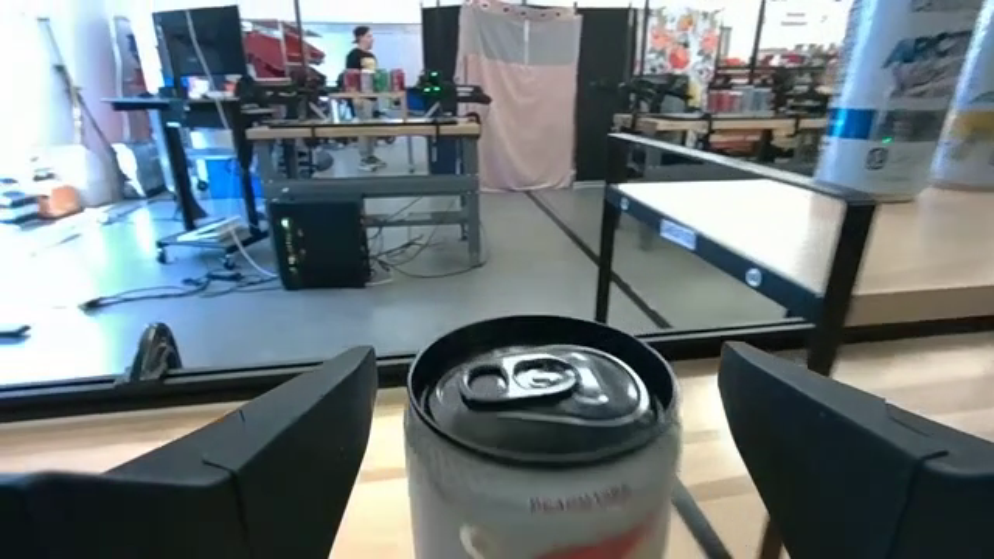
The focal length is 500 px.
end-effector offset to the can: Left: 2 mm / down: 4 mm / back: 22 mm
